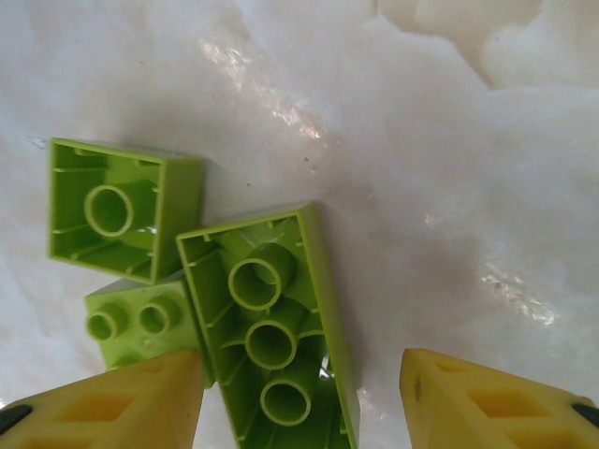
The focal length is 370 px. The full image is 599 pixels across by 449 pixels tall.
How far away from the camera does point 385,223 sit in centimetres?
10.1

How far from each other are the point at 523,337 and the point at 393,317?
0.115 ft

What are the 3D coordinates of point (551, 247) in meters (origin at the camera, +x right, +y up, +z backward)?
(0.065, -0.005, -0.094)

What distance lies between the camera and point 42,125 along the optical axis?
0.12 meters

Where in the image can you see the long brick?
(271, 327)

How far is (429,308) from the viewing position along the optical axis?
4.07 inches

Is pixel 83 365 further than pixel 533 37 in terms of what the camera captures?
Yes

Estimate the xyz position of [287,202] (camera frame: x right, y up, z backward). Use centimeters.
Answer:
(-0.3, 0.7, -10.6)

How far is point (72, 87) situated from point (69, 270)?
2.35 inches

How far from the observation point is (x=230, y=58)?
3.98 inches

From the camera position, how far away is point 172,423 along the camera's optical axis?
74 millimetres

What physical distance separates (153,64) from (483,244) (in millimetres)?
105

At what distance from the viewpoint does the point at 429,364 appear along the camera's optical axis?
0.08 metres

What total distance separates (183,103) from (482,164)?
0.08m

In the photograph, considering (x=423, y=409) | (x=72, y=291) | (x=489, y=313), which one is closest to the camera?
(x=423, y=409)

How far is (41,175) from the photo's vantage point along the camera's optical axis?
0.12 m

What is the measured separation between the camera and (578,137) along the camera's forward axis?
8.9cm

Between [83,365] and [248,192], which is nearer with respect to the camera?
[248,192]
